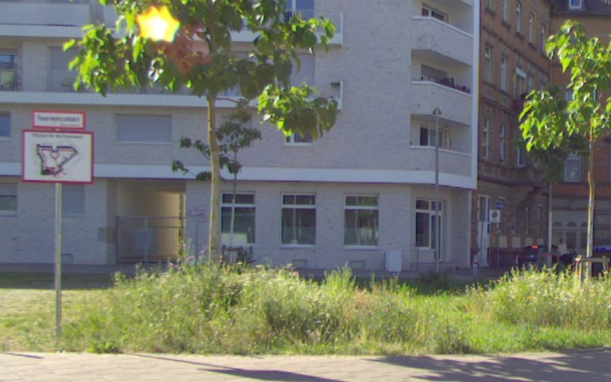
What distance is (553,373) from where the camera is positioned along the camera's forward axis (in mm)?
7513

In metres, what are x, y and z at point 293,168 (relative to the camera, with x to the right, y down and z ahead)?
(-0.45, -0.96, 34.69)

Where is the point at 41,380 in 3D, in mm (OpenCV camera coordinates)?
(-2251, 1601, 7116)

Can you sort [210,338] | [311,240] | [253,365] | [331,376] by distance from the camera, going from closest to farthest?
[331,376]
[253,365]
[210,338]
[311,240]

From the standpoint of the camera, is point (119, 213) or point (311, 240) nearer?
point (311, 240)

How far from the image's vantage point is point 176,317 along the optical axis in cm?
1021

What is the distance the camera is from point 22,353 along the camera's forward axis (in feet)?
28.2

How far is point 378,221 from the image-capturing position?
1366 inches

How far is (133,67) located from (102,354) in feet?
12.7

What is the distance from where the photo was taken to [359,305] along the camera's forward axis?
11.9 m

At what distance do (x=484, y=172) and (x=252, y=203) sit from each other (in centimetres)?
1159

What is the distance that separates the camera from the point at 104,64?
1097 cm

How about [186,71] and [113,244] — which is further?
[113,244]

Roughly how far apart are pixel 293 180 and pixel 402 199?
16.3 ft

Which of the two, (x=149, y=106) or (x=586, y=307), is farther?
(x=149, y=106)

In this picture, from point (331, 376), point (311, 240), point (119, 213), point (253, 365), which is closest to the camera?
point (331, 376)

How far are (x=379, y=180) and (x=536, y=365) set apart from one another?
2672 cm

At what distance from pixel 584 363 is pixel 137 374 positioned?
4.68m

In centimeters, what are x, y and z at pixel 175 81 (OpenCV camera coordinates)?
(-183, -152, 1200)

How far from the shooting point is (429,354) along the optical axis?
8598 millimetres

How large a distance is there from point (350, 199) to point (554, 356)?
26581 millimetres

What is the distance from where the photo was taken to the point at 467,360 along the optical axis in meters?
8.24

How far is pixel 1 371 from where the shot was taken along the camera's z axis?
298 inches
